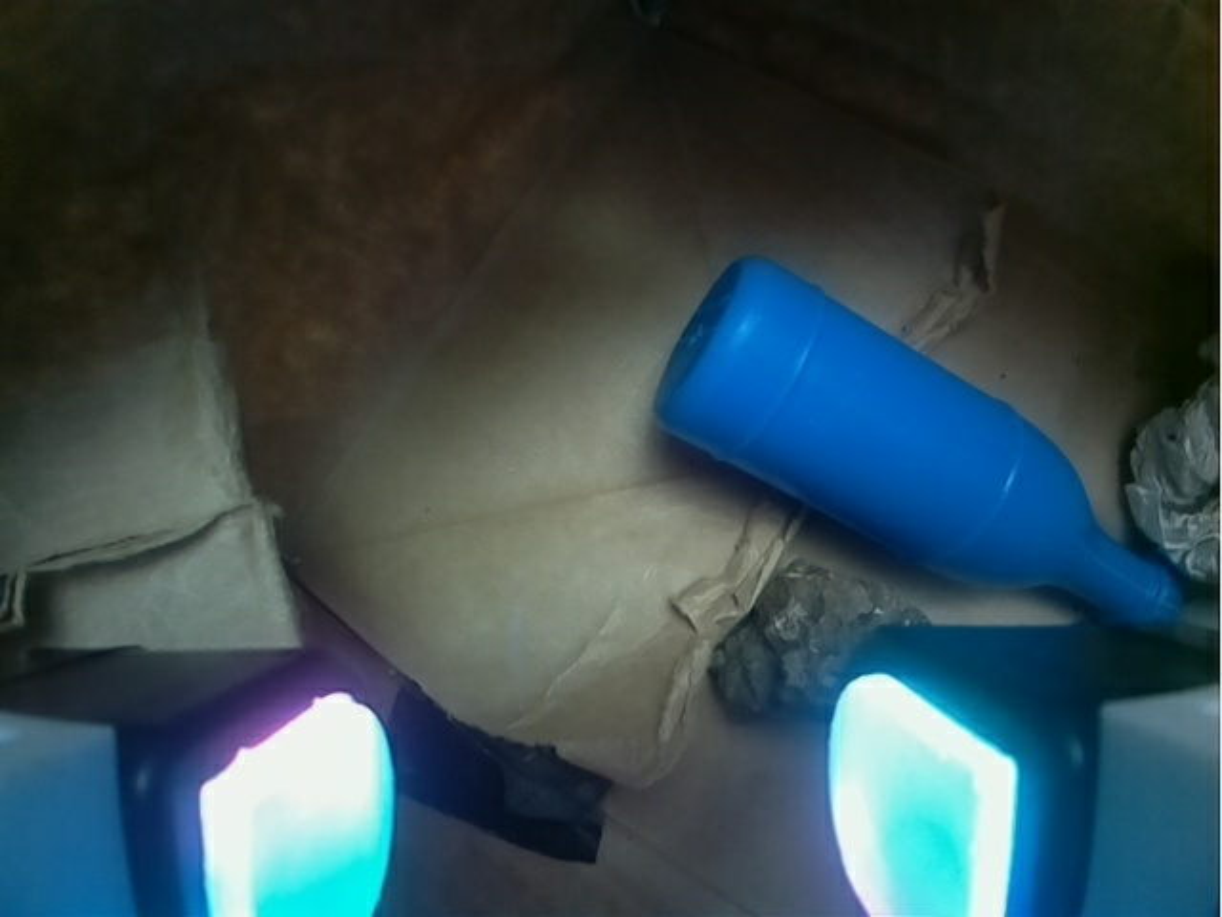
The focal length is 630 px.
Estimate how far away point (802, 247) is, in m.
0.133
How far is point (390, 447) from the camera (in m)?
0.134
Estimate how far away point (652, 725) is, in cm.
11.6
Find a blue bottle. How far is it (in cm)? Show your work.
Pixel: (783, 383)
Edges: (890, 547), (975, 390)
Size in the image = √((975 − 890)² + (547 − 390)²) = 179 px
Real size ≈ 3.0 cm
Depth = focal length × real size ÷ size in the image = 630 × 3.0 ÷ 179 = 10.6 cm
